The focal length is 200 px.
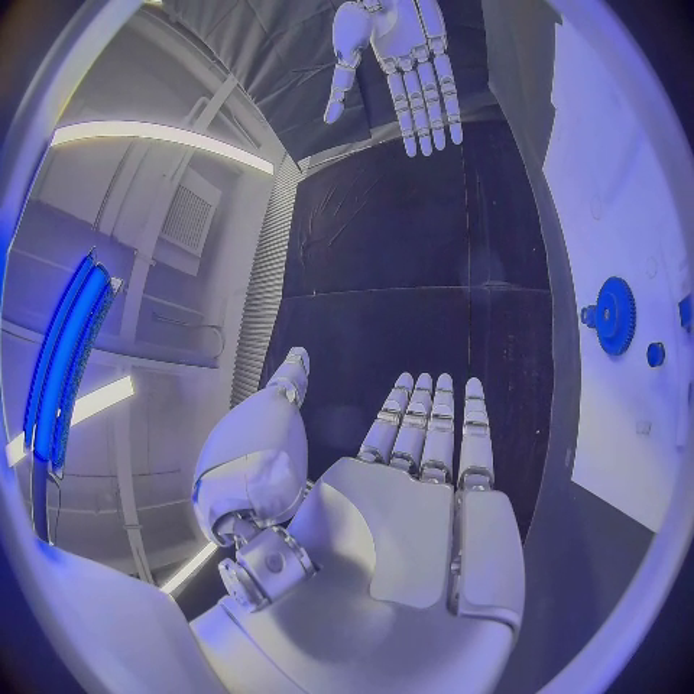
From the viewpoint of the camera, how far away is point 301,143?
0.88m

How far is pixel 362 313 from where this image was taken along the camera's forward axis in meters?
0.76

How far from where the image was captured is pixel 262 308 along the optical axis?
3.508 feet

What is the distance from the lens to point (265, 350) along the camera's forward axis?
101.5 cm

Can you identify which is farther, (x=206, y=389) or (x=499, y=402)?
(x=206, y=389)

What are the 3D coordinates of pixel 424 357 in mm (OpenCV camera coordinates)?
(247, 23, 637)

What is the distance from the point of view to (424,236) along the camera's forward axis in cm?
68.0

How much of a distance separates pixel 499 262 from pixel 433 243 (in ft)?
0.82

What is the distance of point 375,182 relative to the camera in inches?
31.77

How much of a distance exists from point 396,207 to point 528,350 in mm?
668

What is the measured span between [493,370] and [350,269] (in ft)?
2.06

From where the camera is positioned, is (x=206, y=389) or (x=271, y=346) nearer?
(x=271, y=346)

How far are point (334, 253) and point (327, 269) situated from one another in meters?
0.07

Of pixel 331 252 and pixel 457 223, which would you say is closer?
pixel 457 223

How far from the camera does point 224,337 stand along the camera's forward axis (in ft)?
4.01

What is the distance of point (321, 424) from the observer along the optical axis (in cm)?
78.4

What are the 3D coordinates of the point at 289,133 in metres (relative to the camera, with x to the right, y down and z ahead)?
(-0.341, -0.961, 0.818)

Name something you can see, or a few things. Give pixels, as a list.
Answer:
- gear [612,314]
